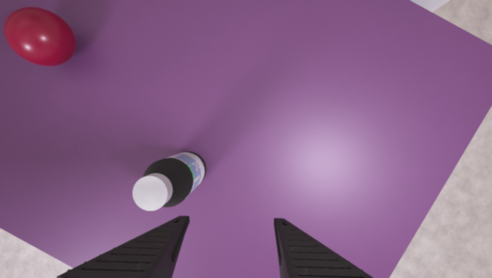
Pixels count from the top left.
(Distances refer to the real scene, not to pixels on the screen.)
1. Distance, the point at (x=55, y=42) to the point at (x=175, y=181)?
22.5 centimeters.
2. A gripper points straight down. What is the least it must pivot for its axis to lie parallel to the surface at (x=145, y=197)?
90°.
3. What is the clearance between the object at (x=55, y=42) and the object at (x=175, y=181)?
18.0 centimeters.
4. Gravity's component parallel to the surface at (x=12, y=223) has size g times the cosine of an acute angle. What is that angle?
90°.
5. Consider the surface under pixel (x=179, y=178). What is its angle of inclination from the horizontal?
65°.
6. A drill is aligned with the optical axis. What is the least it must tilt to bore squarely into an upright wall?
87°.
